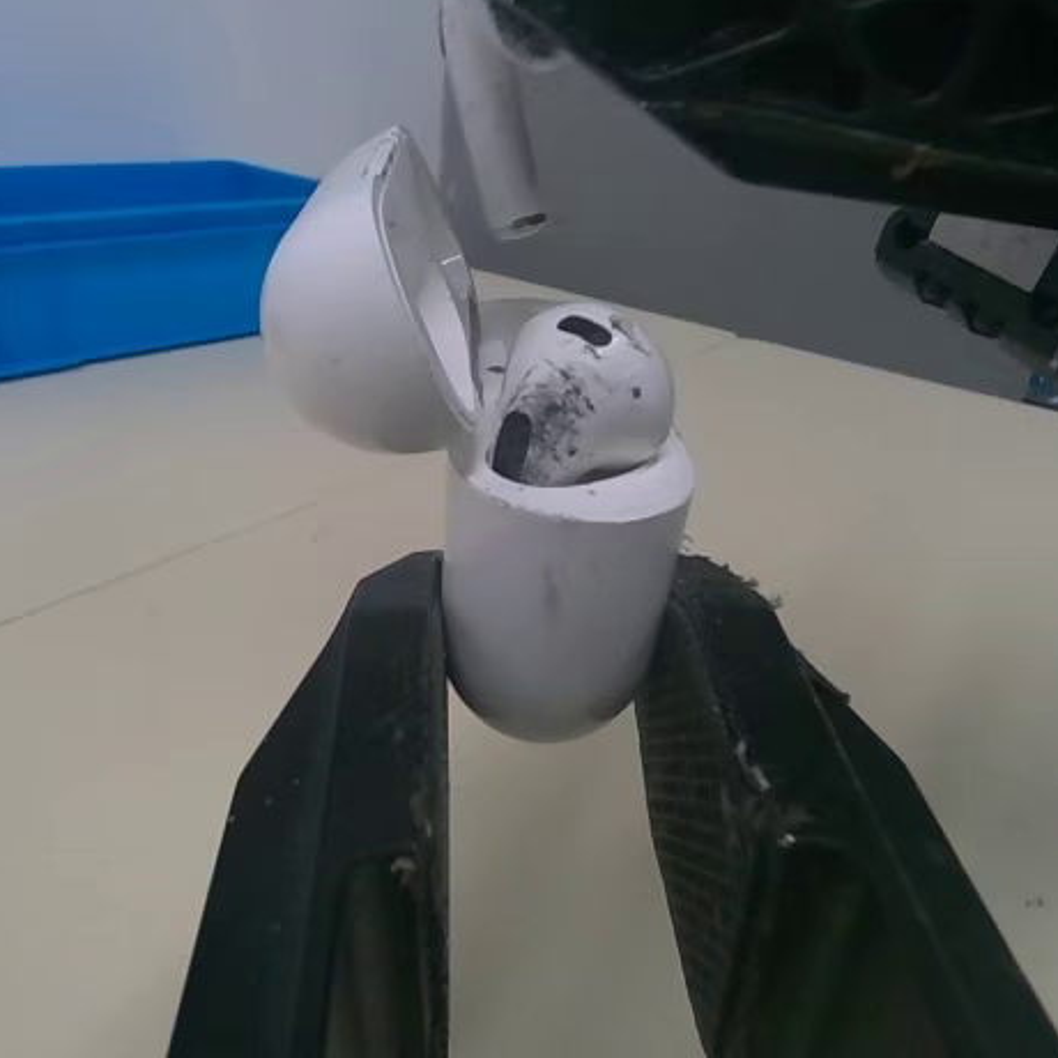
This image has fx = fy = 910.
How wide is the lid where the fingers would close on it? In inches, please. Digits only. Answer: 0.7
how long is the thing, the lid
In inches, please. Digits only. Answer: 1.0
